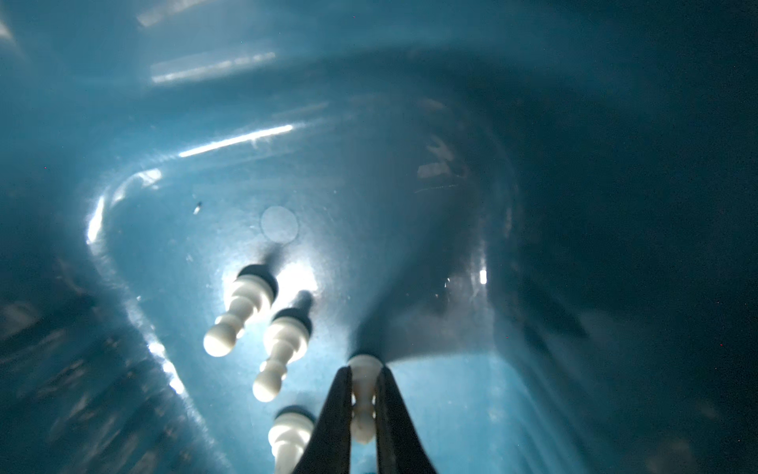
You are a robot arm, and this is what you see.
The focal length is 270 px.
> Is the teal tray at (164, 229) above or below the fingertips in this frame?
above
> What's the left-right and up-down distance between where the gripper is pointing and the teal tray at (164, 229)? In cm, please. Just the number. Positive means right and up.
-6.4, 4.9
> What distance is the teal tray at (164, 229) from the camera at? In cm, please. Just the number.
8.6
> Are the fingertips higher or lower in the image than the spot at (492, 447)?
higher
